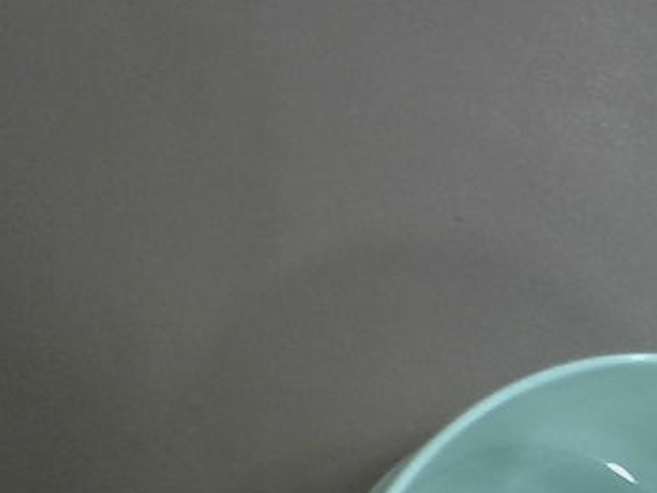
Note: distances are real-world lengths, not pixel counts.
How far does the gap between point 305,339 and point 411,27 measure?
7.6cm

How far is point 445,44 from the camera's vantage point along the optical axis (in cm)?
20.6

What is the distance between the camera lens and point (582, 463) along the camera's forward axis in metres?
0.196

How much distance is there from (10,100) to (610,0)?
5.58 inches

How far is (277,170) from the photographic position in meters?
0.192

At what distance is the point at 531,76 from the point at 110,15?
0.318 ft

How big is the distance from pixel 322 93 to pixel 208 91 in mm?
26

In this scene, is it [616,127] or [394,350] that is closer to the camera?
[394,350]

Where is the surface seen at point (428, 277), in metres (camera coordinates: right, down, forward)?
(0.022, 0.007, 0.197)

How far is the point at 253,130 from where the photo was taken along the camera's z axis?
192 millimetres

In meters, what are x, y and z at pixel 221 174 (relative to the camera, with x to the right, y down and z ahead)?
(-0.023, -0.016, 0.189)

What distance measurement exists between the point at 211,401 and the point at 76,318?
0.108ft

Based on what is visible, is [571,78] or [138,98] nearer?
[138,98]

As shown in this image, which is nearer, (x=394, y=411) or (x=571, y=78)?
(x=394, y=411)

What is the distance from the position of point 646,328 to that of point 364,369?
0.070 m

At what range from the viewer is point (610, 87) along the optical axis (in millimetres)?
215

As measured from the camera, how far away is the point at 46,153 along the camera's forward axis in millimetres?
181

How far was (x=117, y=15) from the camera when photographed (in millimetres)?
189

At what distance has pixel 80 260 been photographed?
179 millimetres

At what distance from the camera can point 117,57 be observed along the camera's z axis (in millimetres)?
188

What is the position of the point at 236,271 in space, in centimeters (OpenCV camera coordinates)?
(-2.0, 0.5, 18.7)
